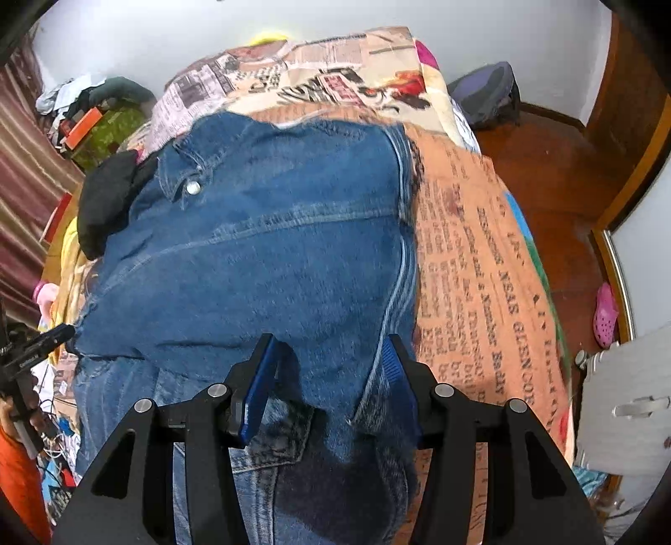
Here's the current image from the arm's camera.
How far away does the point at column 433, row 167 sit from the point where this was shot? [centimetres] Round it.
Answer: Looks like 22cm.
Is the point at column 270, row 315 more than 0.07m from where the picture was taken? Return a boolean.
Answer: true
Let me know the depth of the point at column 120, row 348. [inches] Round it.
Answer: About 6in from the camera.
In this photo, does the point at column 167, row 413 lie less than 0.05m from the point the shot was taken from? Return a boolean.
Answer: false
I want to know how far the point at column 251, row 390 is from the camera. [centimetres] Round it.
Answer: 8cm, roughly.
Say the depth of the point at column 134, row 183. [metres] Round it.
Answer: Close to 0.33m.
